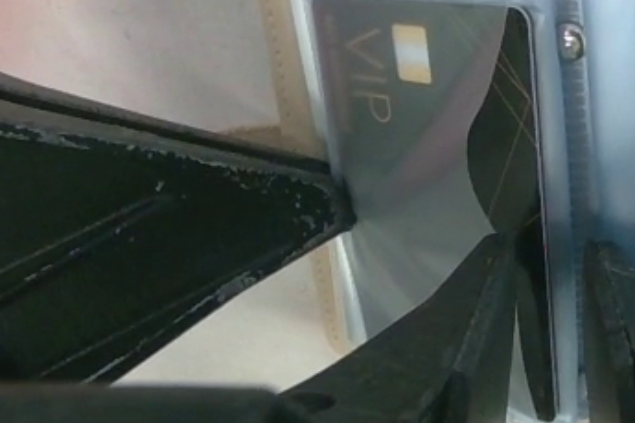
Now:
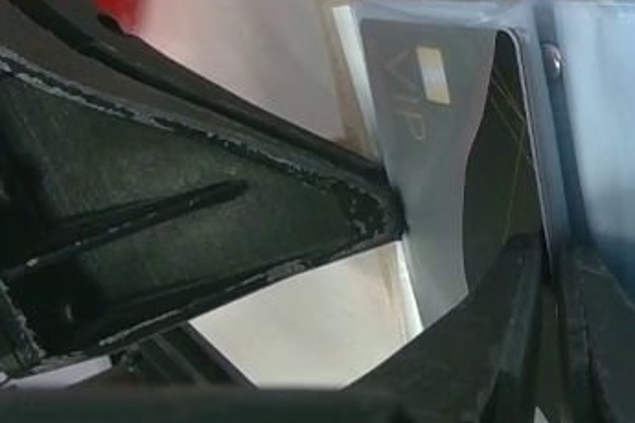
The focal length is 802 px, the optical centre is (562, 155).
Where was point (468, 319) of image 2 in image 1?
on the gripper
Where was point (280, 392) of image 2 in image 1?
on the gripper
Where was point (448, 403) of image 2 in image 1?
on the gripper
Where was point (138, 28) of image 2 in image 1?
out of view
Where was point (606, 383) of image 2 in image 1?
on the gripper
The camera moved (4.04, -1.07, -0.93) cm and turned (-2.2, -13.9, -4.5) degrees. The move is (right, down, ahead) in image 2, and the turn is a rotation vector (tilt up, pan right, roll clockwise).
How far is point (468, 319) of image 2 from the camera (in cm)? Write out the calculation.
In image 1: it moves with the camera, so can't triangulate
Depth ≈ 10.0 cm
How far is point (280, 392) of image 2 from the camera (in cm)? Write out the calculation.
In image 1: it moves with the camera, so can't triangulate
Depth ≈ 3.4 cm
